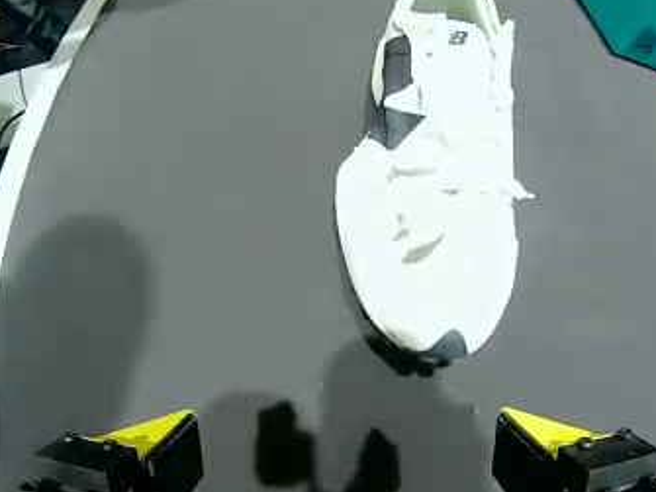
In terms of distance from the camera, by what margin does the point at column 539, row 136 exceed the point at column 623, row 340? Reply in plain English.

The gap is 0.069 m.

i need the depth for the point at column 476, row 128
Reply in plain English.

0.229 m.

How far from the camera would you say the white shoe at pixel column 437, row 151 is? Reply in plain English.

Close to 0.227 m.

